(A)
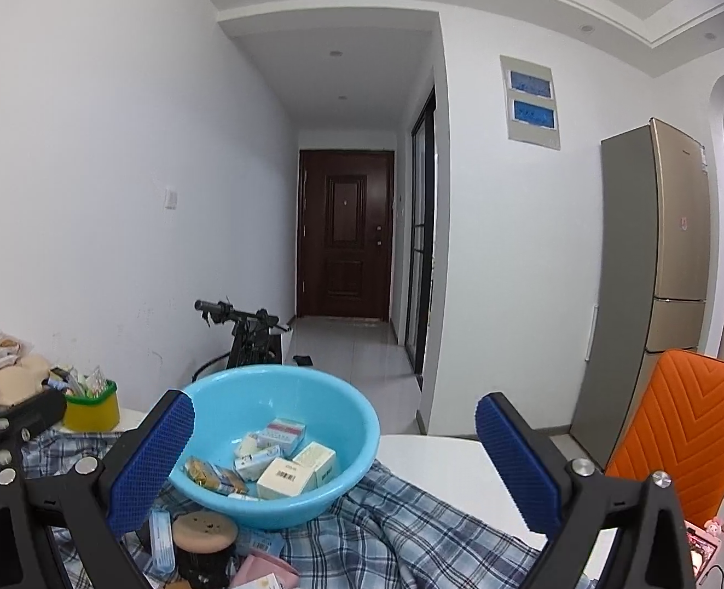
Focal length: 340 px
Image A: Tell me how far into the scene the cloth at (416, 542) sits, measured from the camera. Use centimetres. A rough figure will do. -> 29
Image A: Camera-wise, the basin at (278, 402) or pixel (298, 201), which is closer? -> basin at (278, 402)
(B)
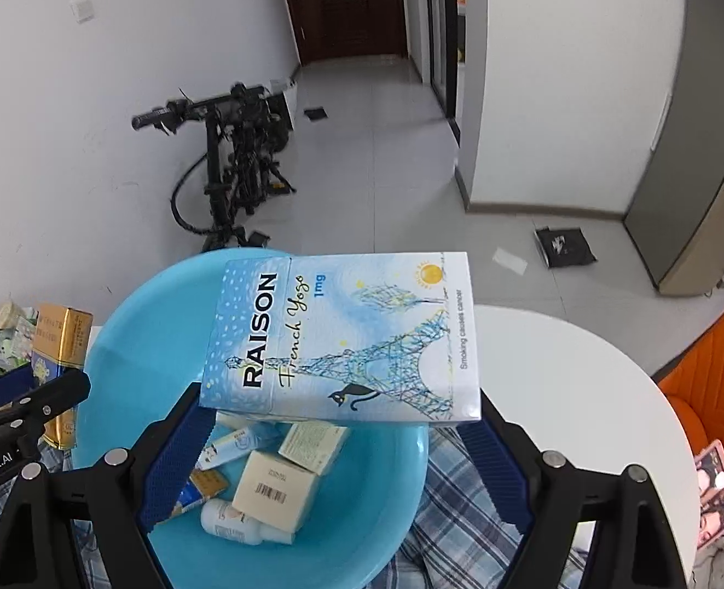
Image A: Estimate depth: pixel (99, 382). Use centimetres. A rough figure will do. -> 48
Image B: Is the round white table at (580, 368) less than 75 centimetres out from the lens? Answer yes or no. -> Yes.
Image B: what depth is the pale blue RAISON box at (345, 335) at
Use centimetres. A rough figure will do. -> 10
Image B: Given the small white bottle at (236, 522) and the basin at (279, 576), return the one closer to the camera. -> basin
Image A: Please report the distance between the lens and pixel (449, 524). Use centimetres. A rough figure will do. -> 33
